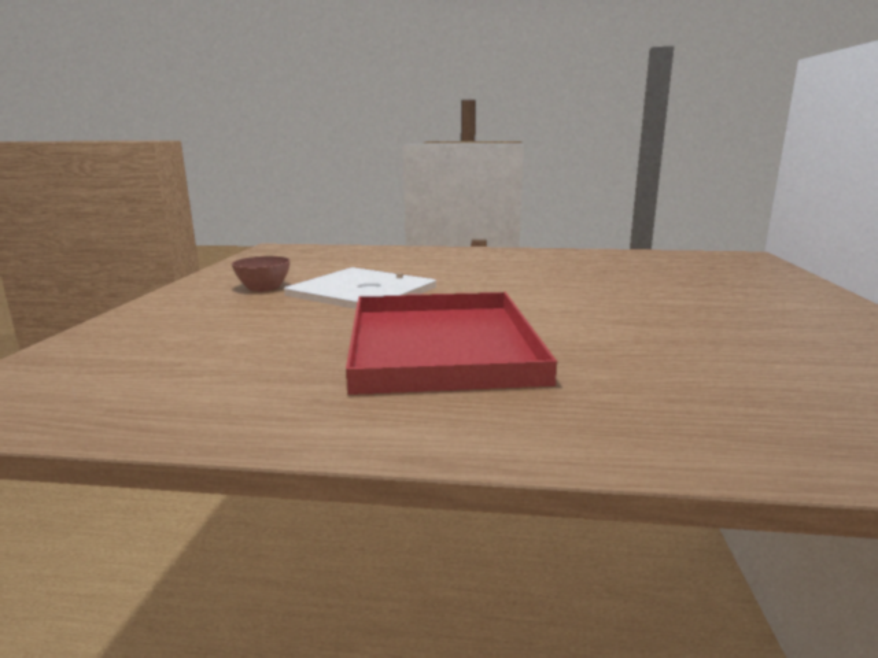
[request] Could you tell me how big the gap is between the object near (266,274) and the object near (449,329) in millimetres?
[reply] 216 millimetres.
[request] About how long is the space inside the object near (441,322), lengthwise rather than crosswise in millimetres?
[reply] 298 millimetres.
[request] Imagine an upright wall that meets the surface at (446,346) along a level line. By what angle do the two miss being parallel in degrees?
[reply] 90 deg.
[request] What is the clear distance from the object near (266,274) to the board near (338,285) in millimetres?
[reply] 32 millimetres.
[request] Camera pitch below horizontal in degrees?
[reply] 19 deg.
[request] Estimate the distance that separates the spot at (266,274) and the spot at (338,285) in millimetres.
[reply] 130 millimetres.
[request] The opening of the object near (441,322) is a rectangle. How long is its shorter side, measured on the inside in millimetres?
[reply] 232 millimetres.
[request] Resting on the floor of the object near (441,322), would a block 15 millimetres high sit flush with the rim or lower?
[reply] Yes.
